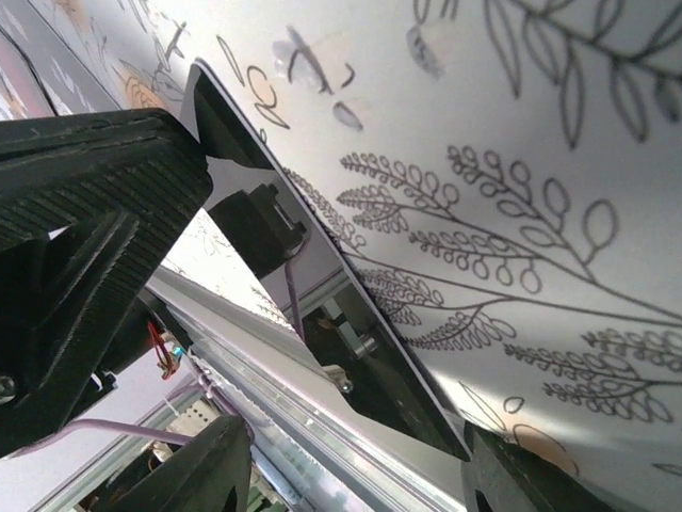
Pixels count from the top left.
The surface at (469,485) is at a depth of 9.1 cm.
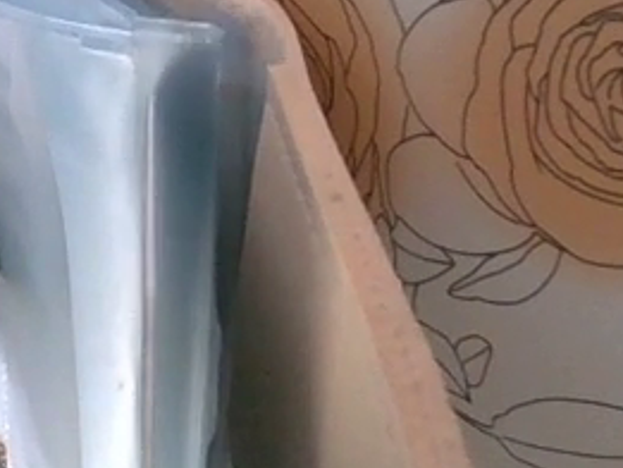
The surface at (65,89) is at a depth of 11.1 cm.
